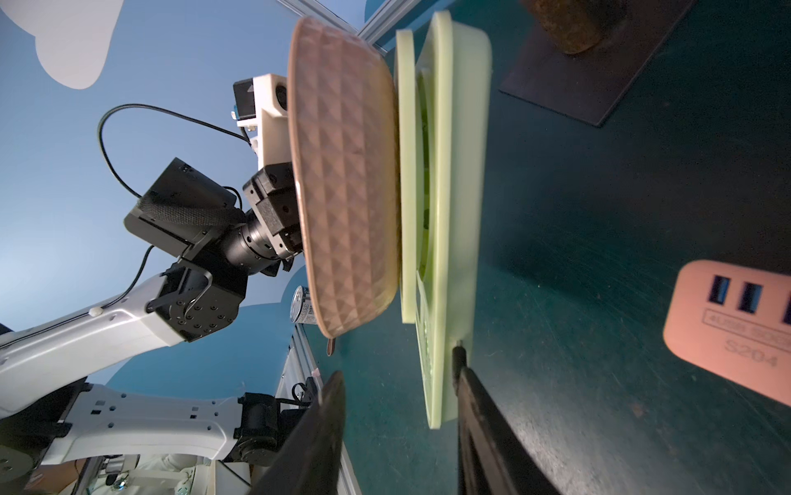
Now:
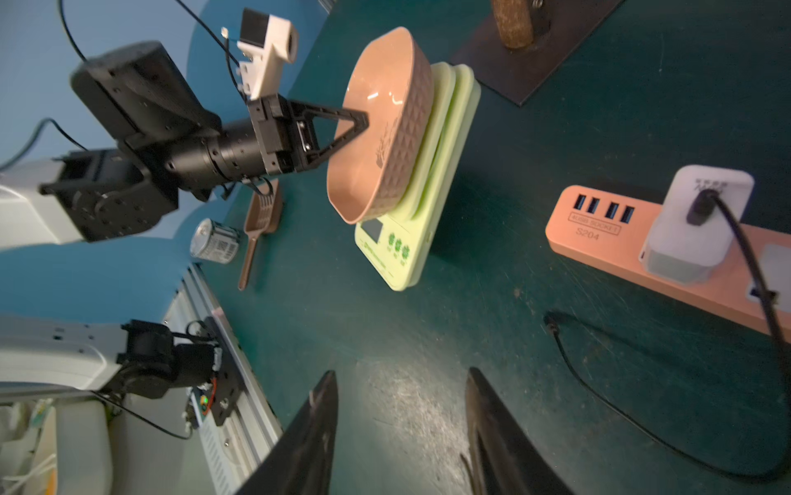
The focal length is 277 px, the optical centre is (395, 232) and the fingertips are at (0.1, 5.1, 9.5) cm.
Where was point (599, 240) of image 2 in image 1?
[779, 367]
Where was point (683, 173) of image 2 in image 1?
out of view
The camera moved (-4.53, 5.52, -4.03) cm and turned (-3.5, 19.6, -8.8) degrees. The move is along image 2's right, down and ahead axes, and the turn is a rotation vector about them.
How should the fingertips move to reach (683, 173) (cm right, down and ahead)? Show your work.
In image 1: out of view, so can't triangulate
Estimated depth ≈ 15.4 cm
Right of the camera ≈ 16.0 cm
Down from the camera ≈ -3.0 cm
From the fingertips = (right, down, depth) − fingertips = (16.0, -3.0, 15.4) − (0.1, 5.1, 9.5) = (15.9, -8.1, 5.9) cm
Between the fingers? no
